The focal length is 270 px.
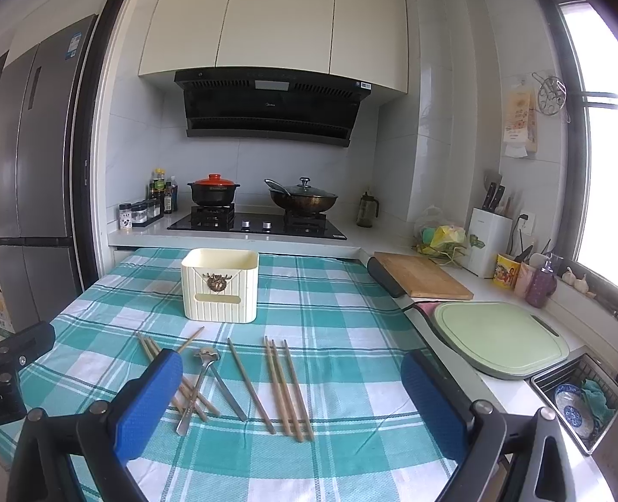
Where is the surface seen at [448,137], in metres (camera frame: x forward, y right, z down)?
(1.015, 0.638, -0.523)

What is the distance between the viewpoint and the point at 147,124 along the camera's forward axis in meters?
1.086

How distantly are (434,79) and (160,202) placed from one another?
148.0 cm

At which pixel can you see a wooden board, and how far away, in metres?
[423, 275], 0.732 metres

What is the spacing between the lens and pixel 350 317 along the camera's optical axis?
0.619 metres

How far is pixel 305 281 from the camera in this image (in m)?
0.796

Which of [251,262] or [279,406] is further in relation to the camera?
[251,262]

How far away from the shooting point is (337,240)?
1087mm

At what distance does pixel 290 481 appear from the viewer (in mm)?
220

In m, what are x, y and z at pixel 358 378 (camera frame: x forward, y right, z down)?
(0.418, 0.089, 0.219)

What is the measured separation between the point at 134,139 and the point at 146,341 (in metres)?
1.045

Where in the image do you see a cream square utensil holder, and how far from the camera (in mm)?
[220, 284], 504 mm

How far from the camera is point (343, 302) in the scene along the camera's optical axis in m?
0.690

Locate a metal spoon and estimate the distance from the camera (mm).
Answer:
(198, 387), 336 mm

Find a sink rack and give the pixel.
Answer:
[580, 400]

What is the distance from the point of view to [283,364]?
436 mm

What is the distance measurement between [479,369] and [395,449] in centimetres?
20.3

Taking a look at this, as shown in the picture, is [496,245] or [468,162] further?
[468,162]

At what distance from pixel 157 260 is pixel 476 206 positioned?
1.248m

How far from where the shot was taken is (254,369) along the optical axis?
41.4 centimetres

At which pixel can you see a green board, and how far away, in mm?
(499, 338), 435 mm

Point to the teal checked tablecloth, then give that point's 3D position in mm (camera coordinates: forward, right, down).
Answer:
(338, 318), at (608, 71, 158)

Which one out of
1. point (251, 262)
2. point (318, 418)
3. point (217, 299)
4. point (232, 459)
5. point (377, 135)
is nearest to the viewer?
point (232, 459)
